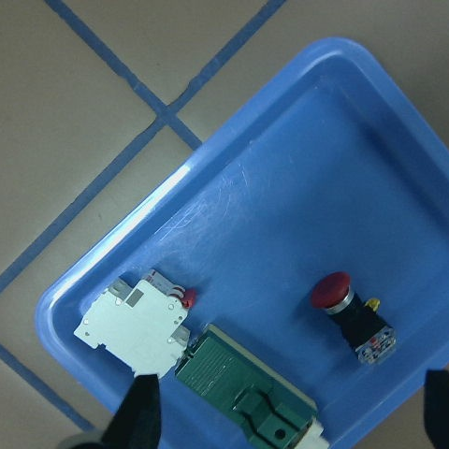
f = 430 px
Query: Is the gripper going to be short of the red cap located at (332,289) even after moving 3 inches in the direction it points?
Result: Yes
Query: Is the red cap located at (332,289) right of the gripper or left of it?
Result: right
